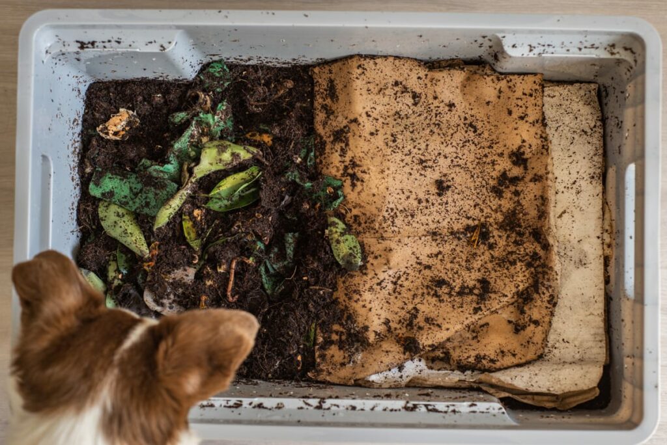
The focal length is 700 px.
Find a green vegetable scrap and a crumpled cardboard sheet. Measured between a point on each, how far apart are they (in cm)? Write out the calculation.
Green vegetable scrap: pixel (204, 167), depth ≈ 60.8 cm
Crumpled cardboard sheet: pixel (438, 214), depth ≈ 62.5 cm
Difference across the image ≈ 20.8 cm
Depth difference = 62.5 - 60.8 = 1.7 cm
Total distance = √(difference across the image² + depth difference²) = √(20.8² + 1.7²) = 20.9 cm
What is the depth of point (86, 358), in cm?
40.2
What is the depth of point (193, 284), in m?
0.611
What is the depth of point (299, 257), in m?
0.620
